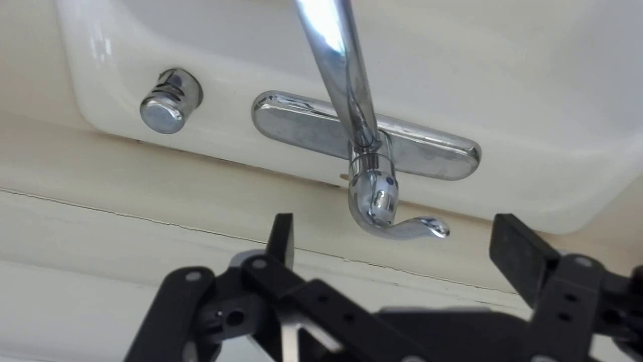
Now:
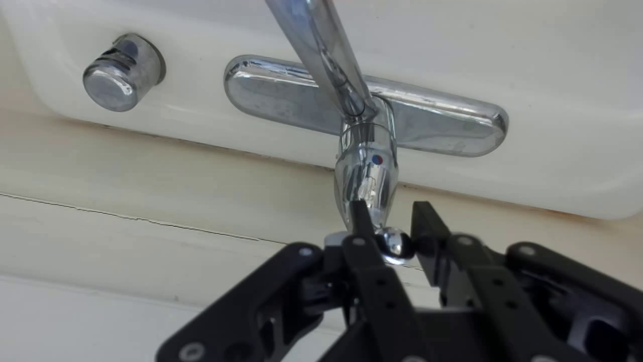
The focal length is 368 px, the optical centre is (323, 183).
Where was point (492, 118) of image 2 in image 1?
[468, 151]
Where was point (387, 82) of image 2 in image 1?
[387, 118]
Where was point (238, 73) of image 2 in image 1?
[265, 105]
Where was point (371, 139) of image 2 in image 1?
[377, 166]
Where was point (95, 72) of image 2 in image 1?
[151, 102]
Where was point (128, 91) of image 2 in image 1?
[178, 118]
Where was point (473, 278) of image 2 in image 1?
on the gripper
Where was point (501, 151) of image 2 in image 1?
[474, 176]
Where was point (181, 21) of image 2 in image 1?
[222, 61]
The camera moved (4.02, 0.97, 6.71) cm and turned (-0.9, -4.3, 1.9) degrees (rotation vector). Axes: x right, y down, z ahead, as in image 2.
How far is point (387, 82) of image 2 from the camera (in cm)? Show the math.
Same point in image 1: (387, 118)
Lens distortion: small
Without the rotation = (387, 118) rotated by (0.9, 4.3, -1.9) degrees = (414, 108)
Shift in x = 414 - 387 = 27 px
Pixels from centre = 414 - 323 = 91 px
Depth = (focal length · move right - pixels from centre · move ahead) / shift = (368 · 4.02 - 91 · 6.71) / 27 = (1479.36 - 610.61) / 27 = 868.75 / 27 = 32.2 cm
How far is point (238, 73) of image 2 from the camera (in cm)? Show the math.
Same point in image 1: (265, 105)
Lens distortion: small
Without the rotation = (265, 105) rotated by (0.9, 4.3, -1.9) degrees = (290, 101)
Shift in x = 290 - 238 = 52 px
Pixels from centre = 290 - 323 = -33 px
Depth = (focal length · move right - pixels from centre · move ahead) / shift = (368 · 4.02 - (-33) · 6.71) / 52 = (1479.36 - (-221.43)) / 52 = 1700.79 / 52 = 32.7 cm
